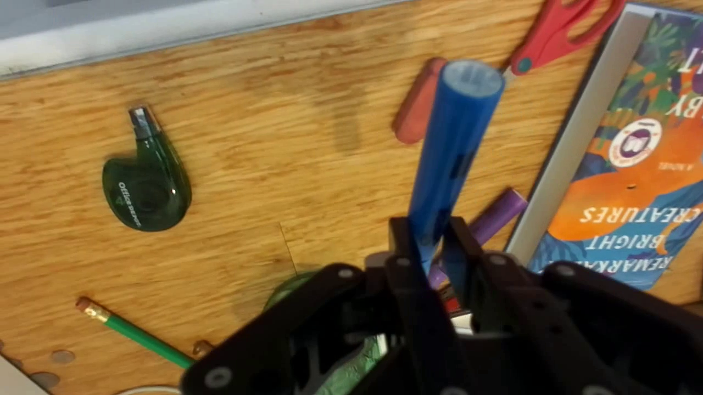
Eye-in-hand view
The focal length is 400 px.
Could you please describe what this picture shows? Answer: A black gripper holds a blue cylindrical object above a wooden surface scattered with items including a book, red-handled scissors, a green pencil and a dark green Office Depot dispenser.
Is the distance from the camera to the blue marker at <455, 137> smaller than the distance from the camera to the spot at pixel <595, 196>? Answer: Yep.
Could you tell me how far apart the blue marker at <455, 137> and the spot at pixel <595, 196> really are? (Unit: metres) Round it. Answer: Approx. 0.24 m.
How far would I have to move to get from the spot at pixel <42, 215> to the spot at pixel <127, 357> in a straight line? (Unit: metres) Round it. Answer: Approx. 0.16 m.
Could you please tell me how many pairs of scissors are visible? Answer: There is one pair of scissors visible.
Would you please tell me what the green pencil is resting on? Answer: The green pencil is resting on the wooden surface.
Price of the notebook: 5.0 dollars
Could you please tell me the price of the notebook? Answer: 5.0 dollars
